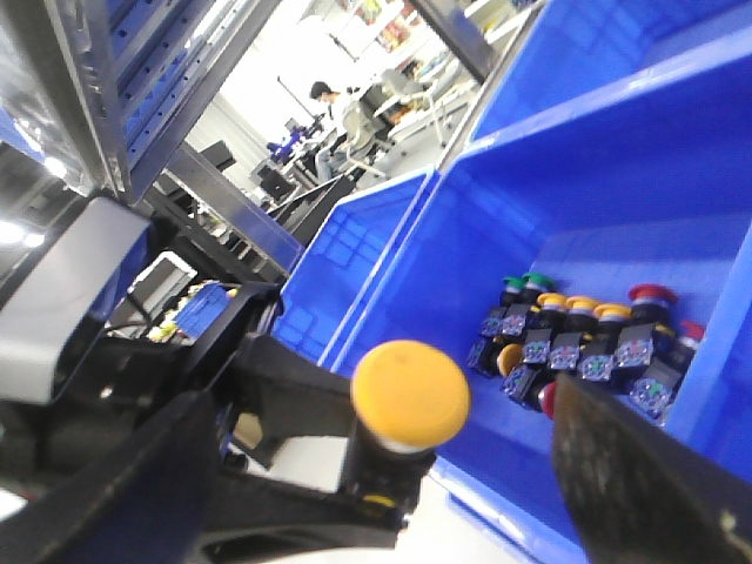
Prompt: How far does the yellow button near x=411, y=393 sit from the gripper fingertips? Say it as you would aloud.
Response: Seven centimetres

